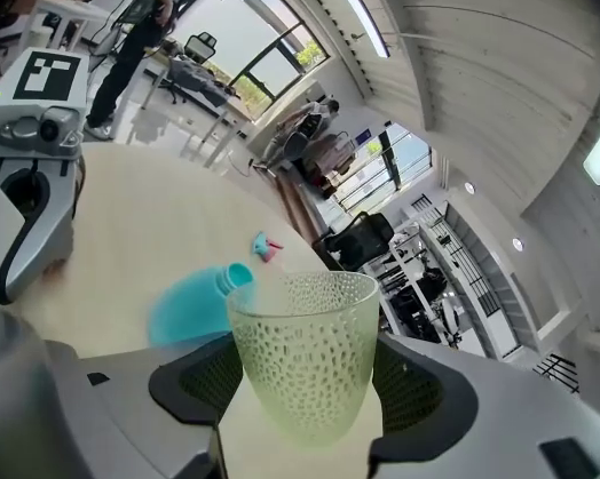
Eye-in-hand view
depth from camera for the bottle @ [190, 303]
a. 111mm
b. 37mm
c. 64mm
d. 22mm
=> a. 111mm
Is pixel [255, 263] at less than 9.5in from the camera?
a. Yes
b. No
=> b. No
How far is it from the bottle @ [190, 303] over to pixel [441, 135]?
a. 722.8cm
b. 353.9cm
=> b. 353.9cm
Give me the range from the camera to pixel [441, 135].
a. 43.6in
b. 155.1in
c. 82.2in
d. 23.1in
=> c. 82.2in
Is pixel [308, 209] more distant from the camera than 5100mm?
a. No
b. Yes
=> a. No
